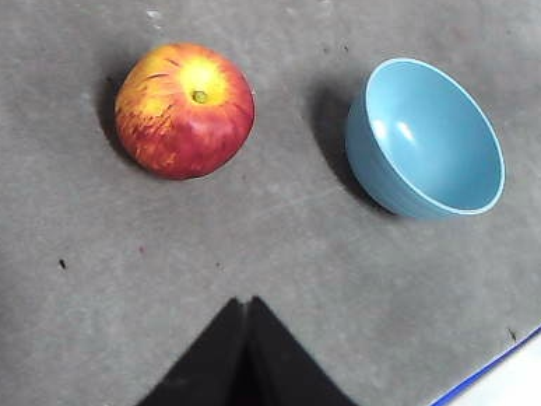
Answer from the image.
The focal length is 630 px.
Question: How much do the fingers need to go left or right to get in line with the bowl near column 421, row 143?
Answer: right 13.3 centimetres

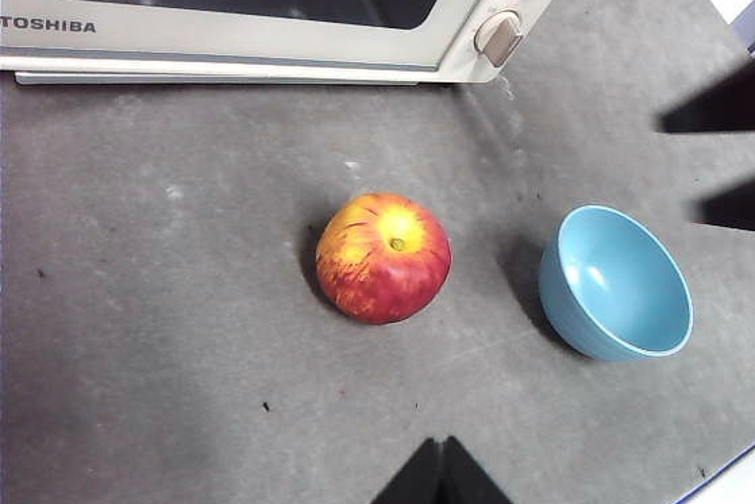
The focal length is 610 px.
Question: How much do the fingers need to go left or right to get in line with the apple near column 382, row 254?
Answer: left 3.3 centimetres

